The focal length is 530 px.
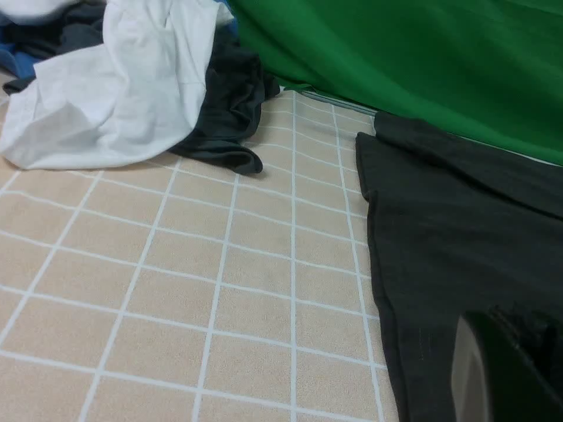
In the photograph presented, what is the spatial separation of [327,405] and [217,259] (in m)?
0.118

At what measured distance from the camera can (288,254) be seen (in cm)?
36.7

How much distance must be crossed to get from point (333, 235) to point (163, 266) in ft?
0.454

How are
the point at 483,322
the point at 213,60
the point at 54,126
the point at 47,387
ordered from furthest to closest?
the point at 213,60 > the point at 54,126 > the point at 47,387 > the point at 483,322

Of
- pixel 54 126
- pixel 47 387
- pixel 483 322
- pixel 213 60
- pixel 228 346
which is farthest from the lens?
pixel 213 60

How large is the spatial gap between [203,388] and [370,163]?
0.317 metres

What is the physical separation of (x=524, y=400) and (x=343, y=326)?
24.4cm

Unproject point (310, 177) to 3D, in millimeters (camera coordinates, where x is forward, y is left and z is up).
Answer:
(469, -26, 30)

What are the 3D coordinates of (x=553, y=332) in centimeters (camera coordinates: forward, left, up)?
(10.2, -5.3, -2.4)

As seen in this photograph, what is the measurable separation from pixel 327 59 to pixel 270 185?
0.844 ft

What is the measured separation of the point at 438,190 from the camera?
1.682 feet

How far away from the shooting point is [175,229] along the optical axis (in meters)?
0.355

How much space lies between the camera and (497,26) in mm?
609

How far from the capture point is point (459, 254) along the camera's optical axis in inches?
16.43

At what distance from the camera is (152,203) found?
372mm

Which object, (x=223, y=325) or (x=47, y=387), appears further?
(x=223, y=325)

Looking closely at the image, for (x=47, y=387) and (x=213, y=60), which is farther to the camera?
(x=213, y=60)

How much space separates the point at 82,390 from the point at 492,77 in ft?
1.904

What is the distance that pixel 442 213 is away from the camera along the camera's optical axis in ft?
1.527

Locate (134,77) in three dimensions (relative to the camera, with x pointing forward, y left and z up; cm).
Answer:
(41.3, 11.3, 10.3)

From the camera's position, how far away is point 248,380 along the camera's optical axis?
0.270 metres

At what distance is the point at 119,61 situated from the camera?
1.365 feet

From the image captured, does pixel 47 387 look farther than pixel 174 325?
No
